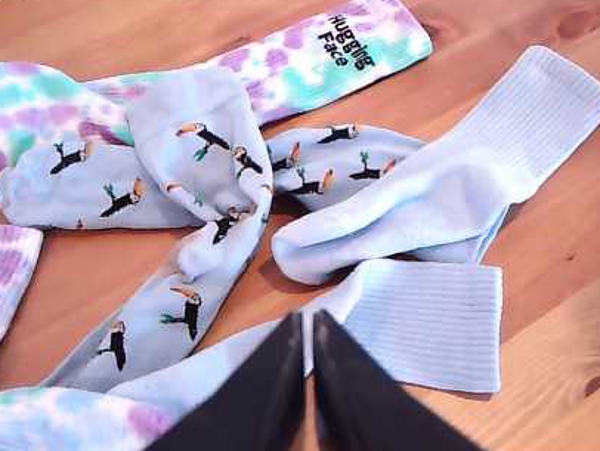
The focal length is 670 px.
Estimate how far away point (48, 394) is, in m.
0.300
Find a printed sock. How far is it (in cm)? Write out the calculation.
Pixel: (442, 201)
Edge pixels: (422, 148), (489, 242)
Span in the image = √((489 − 422)² + (242 − 148)²) = 115 px
Real span ≈ 6.7 cm
Distance from the camera = focal length × real span ÷ span in the image = 670 × 6.7 ÷ 115 = 39.0 cm
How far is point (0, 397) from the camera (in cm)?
30.5
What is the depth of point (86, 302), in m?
0.373
